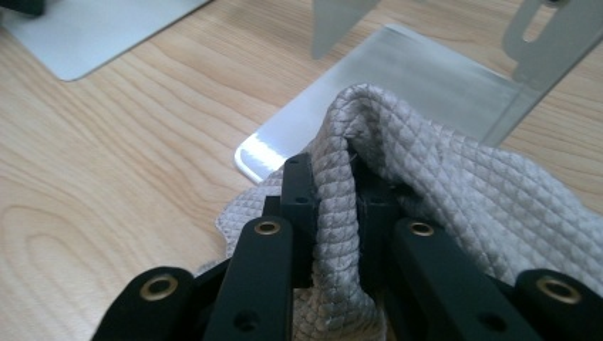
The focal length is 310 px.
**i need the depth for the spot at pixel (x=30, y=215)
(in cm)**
around 13.4 cm

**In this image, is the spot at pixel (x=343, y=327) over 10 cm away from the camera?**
no

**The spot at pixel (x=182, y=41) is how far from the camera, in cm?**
around 19.3 cm

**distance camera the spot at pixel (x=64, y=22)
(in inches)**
around 8.2 in

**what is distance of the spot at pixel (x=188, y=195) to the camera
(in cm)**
around 13.7 cm

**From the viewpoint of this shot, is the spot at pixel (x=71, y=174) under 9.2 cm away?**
no

